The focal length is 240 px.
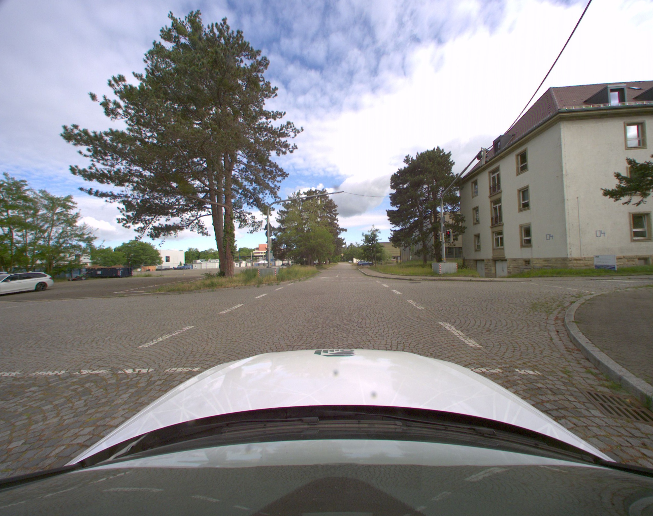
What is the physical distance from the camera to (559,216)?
19.4m

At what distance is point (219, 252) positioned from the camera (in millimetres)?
20462

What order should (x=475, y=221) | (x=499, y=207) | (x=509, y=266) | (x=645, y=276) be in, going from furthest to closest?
(x=475, y=221) > (x=499, y=207) > (x=509, y=266) > (x=645, y=276)

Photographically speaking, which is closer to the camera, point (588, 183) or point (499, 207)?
point (588, 183)

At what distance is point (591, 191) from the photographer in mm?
18683

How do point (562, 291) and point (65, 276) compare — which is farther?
point (65, 276)

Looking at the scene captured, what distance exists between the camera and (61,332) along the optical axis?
20.0ft

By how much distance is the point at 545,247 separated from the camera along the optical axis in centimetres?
2091

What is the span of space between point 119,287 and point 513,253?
35633 millimetres

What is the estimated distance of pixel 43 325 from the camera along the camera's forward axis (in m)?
7.14

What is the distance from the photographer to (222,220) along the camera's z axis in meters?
21.4

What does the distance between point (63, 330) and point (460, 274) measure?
66.9 ft

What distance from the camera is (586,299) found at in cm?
752

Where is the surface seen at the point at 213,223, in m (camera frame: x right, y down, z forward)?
(-9.68, -2.67, 20.05)

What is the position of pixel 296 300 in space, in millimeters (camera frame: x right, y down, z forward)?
(-1363, 1683, 9509)

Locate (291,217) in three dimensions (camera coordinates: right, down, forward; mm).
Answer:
(-7951, -7842, 49296)

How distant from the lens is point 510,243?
82.8 ft

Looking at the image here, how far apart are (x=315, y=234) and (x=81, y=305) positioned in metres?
39.4

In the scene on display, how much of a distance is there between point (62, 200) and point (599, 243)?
51794 mm

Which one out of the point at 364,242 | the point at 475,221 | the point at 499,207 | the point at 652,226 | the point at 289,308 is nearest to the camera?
the point at 289,308

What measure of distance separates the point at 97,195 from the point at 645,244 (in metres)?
37.4

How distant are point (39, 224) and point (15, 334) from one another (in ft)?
90.0

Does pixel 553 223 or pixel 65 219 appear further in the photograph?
pixel 65 219
